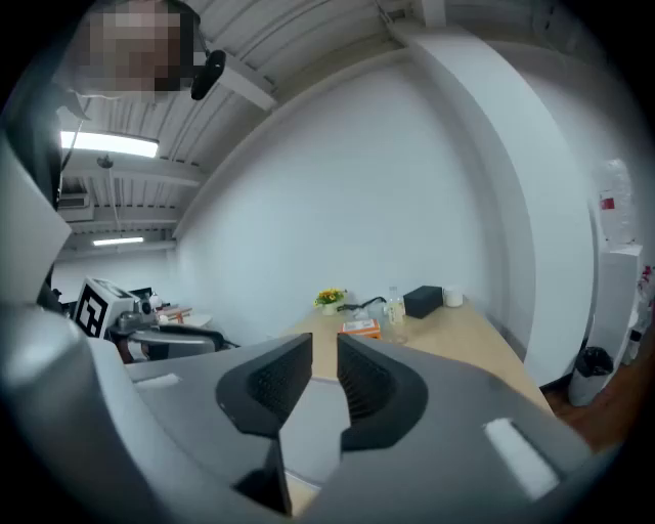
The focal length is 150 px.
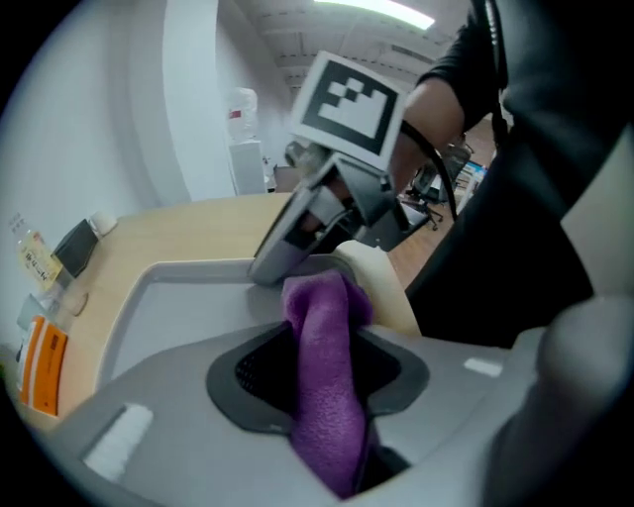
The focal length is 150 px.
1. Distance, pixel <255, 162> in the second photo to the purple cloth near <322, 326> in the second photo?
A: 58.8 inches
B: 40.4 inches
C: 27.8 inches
A
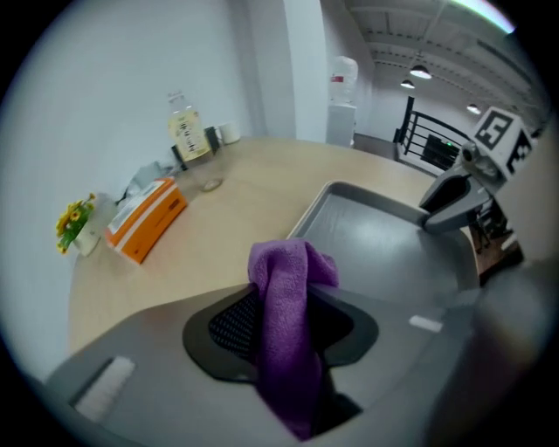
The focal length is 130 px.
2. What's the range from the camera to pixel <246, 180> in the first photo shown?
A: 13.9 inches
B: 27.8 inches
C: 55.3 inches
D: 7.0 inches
C
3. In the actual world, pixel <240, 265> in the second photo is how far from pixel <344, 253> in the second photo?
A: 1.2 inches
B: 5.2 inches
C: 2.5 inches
B
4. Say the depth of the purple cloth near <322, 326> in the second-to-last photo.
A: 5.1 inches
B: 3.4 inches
B
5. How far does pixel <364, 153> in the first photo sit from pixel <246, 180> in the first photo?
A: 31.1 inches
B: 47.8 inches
B
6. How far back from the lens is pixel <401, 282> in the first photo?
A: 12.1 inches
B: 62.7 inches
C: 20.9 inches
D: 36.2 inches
D
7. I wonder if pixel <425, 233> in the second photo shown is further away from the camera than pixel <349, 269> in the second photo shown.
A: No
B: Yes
B
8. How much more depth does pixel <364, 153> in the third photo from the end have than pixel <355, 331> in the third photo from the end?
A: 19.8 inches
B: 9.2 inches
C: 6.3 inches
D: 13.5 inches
D
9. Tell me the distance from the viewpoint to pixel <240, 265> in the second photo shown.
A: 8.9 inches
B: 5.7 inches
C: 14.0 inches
B
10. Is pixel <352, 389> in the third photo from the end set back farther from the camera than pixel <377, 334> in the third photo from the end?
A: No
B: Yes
A
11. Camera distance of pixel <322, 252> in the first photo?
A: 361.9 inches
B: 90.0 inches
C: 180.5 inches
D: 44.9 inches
D
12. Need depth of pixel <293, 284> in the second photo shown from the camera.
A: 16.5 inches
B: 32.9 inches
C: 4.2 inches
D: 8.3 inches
C
